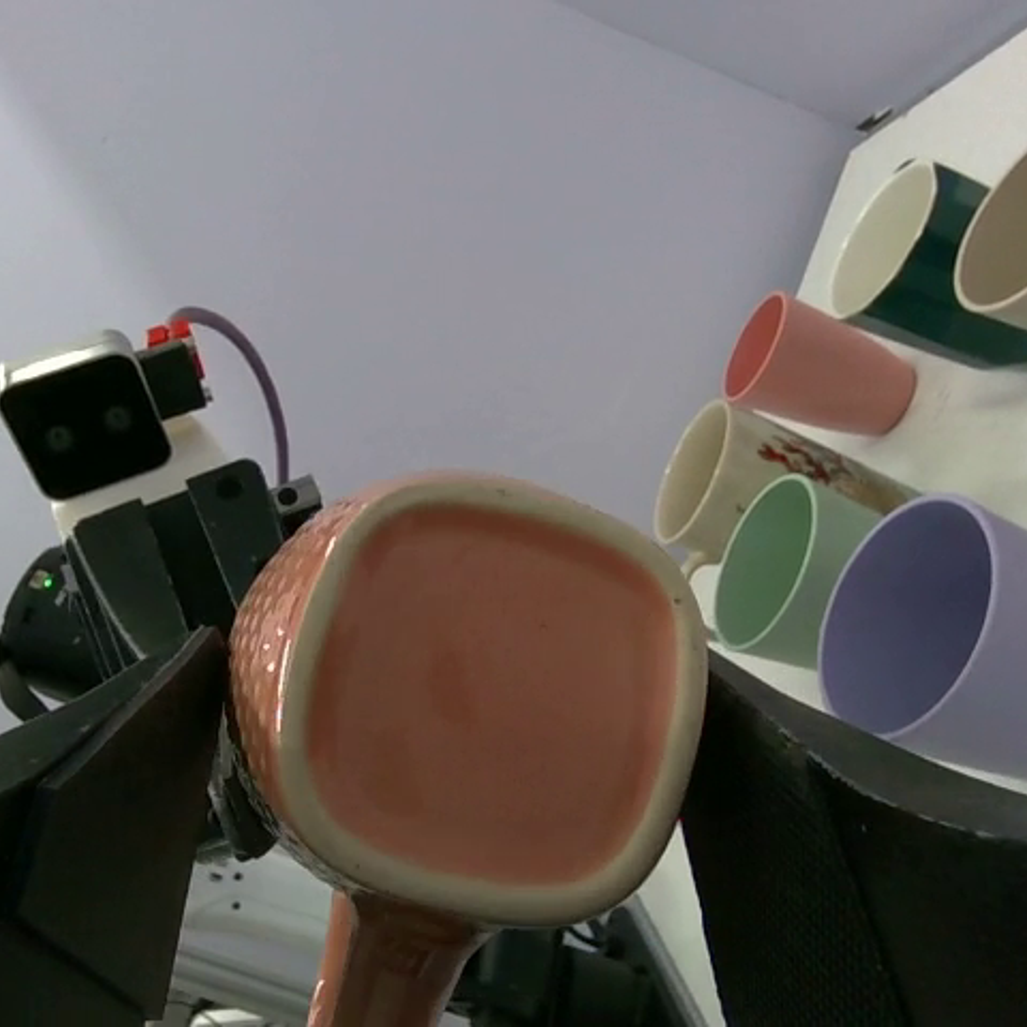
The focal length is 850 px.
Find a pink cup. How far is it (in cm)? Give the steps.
Pixel: (801, 364)
Opposite edges: (738, 338), (899, 418)
Size in the image = sqrt((899 - 738)^2 + (418 - 338)^2) = 180 px
True size: about 11.9 cm
Distance from the camera = focal length * true size / size in the image = 850 * 11.9 / 180 = 56.2 cm
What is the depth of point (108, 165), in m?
0.812
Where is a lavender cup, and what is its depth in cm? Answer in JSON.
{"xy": [1010, 625], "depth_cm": 23.8}
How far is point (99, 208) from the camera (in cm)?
81.4
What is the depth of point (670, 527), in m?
0.516
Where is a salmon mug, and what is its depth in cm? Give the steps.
Pixel: (473, 662)
Opposite edges: (416, 478), (532, 925)
Size in the image = sqrt((532 - 416)^2 + (925 - 478)^2) = 462 px
True size: about 5.1 cm
Distance from the camera = focal length * true size / size in the image = 850 * 5.1 / 462 = 9.4 cm
